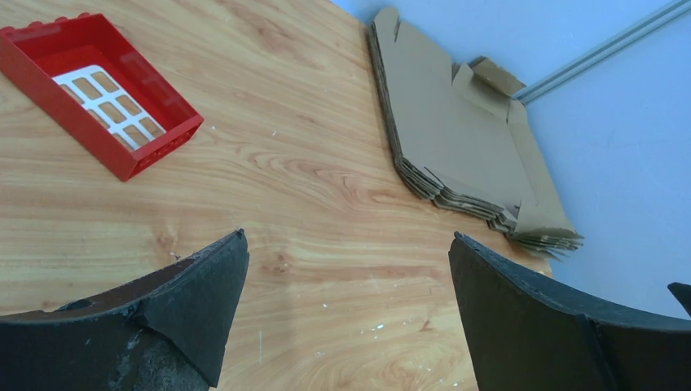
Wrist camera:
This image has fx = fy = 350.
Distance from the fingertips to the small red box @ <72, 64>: 243 mm.
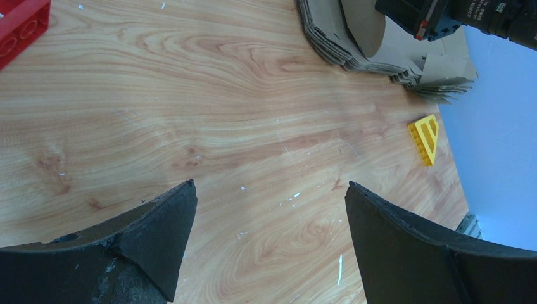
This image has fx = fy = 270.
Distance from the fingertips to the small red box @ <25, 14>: 159 mm.
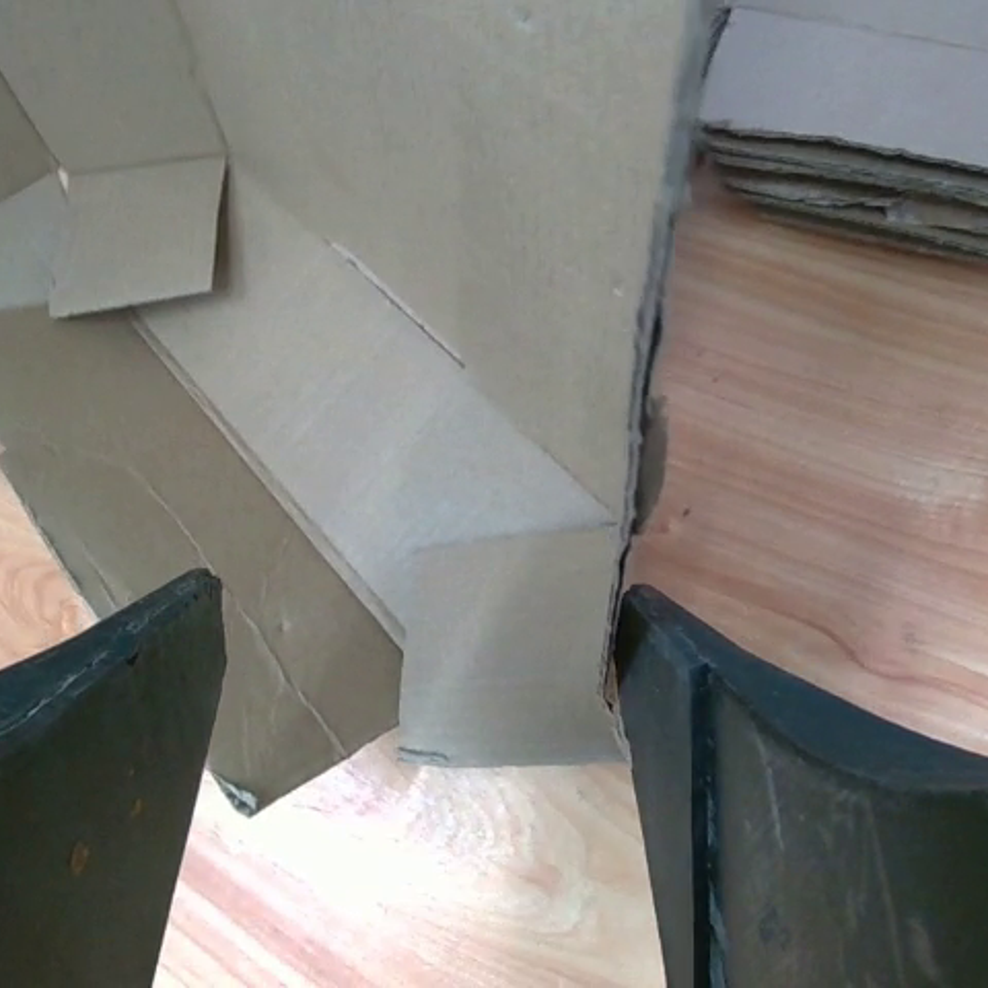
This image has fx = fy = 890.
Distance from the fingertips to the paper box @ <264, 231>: 168 mm.
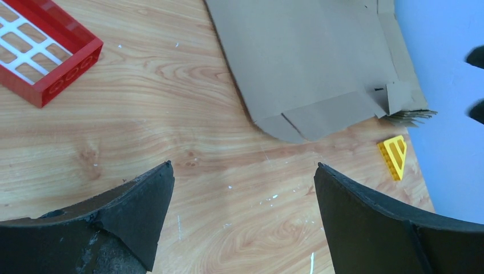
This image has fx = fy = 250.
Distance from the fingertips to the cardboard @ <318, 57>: 370 mm.
